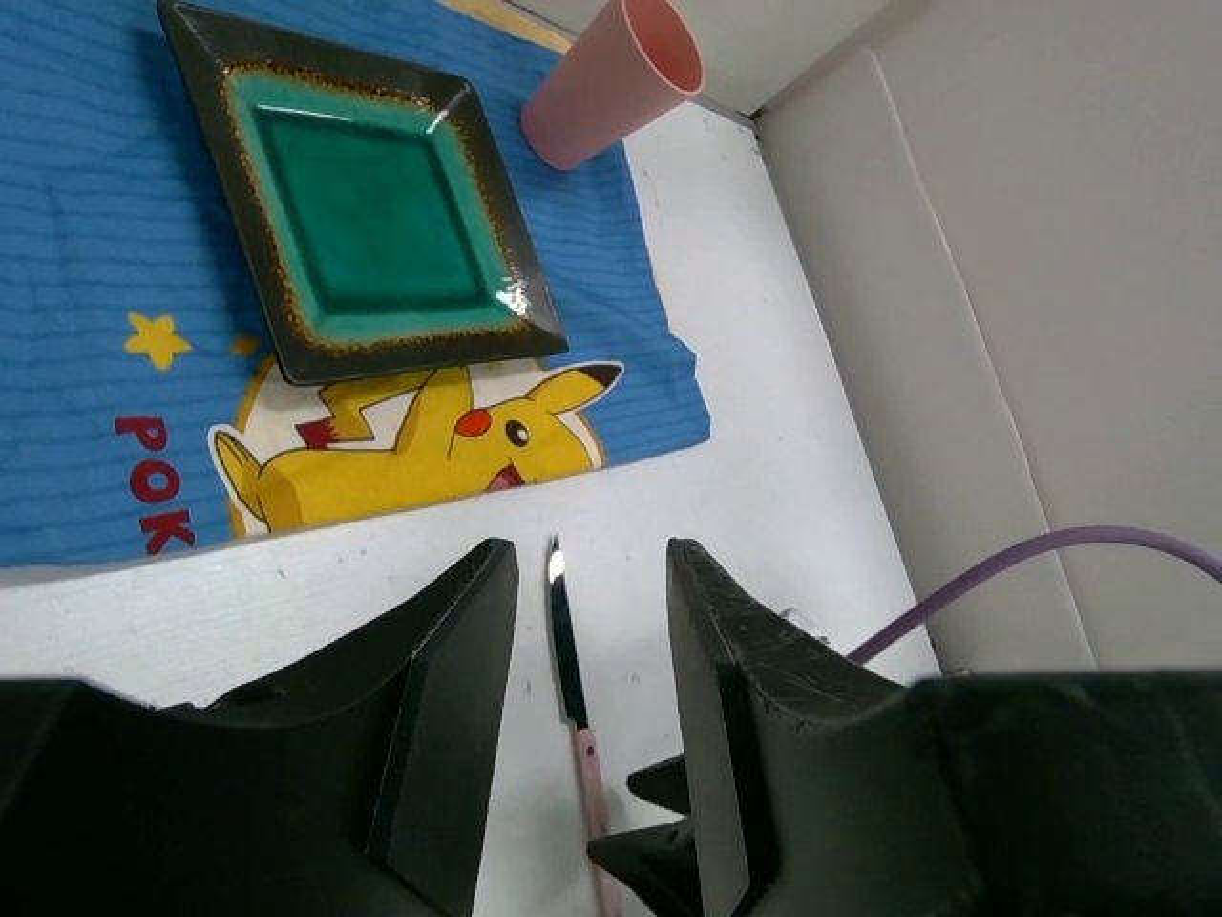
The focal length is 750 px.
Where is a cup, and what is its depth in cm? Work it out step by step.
Position in the image: (634, 65)
Endpoints: (579, 37), (634, 128)
Span in pixels = sqrt((634 - 579)**2 + (128 - 37)**2) = 106 px
True span ~ 7.1 cm
Distance from the camera = focal length * true span / span in pixels = 750 * 7.1 / 106 = 50.2 cm
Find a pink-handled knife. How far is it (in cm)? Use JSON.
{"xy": [558, 597], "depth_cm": 46.7}
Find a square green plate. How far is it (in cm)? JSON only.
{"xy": [392, 258], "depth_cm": 44.1}
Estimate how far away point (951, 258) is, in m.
0.832
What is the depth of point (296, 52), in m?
0.421
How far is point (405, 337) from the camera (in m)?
0.425
